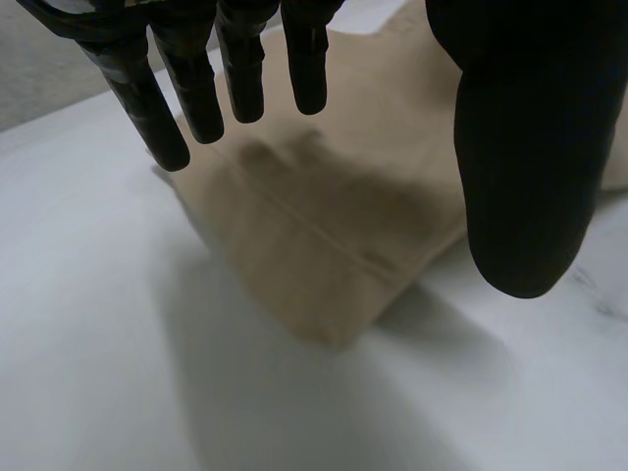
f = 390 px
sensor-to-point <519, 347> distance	12.2 in
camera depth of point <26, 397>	12.5 in
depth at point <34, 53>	21.2 in
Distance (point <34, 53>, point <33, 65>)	0.6 in
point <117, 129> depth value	25.2 in
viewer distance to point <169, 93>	24.8 in
